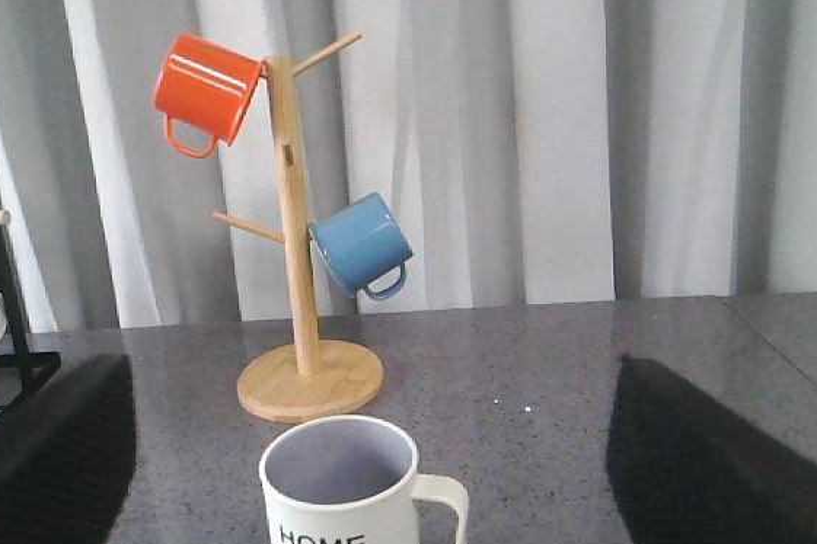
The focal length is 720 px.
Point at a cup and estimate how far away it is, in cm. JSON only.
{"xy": [342, 483], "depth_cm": 42.6}
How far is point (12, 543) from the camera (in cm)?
8.0
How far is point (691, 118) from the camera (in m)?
0.713
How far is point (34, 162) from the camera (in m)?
0.781
